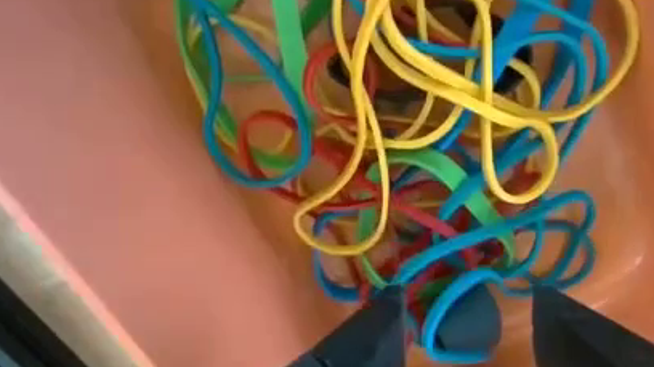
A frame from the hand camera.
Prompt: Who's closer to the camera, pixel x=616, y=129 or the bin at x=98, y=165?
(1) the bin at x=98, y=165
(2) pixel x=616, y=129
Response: 1

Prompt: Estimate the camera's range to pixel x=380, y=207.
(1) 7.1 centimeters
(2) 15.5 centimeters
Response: 2

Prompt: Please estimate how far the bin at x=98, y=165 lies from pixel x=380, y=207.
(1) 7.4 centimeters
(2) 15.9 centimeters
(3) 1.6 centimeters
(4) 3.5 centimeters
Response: 1

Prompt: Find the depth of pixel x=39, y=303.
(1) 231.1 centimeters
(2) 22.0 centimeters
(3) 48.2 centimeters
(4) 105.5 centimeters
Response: 2

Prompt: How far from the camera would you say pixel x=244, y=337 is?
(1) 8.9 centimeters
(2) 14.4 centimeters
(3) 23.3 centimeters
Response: 2

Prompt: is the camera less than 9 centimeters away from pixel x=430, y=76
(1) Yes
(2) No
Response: 2

